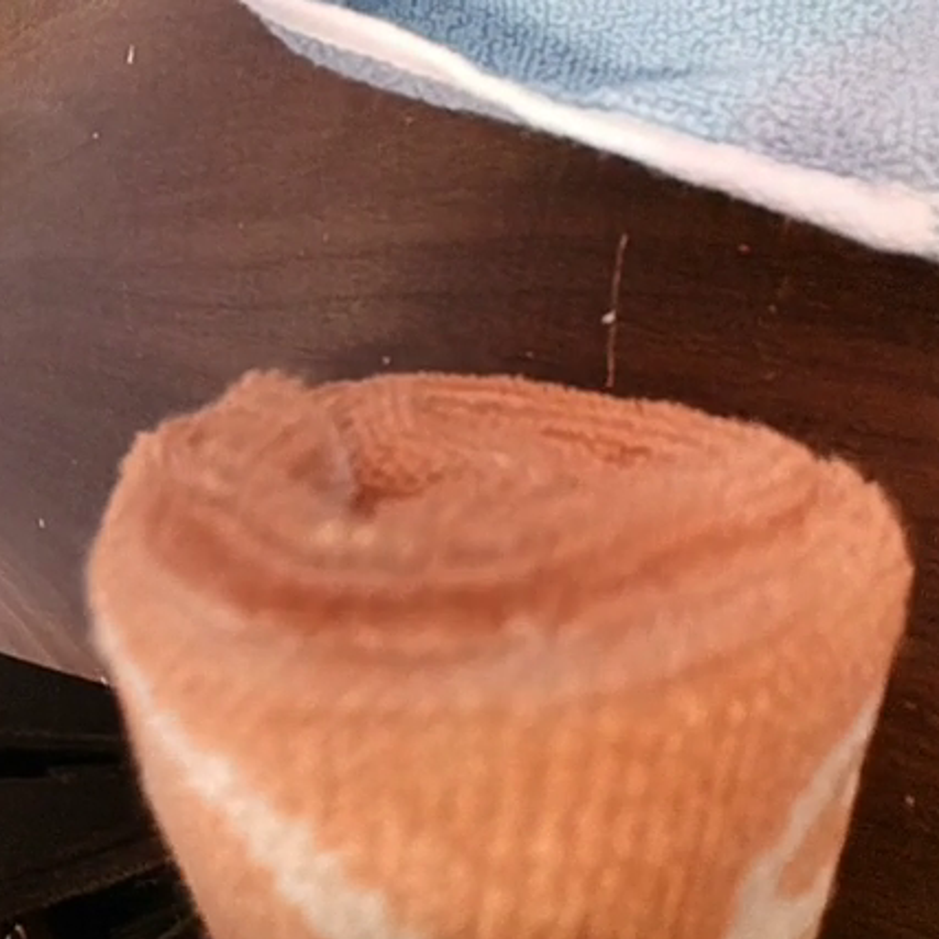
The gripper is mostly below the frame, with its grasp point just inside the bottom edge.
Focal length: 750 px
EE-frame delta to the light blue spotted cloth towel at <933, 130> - Right 4.3 centimetres, up 9.9 centimetres, back 0.2 centimetres.
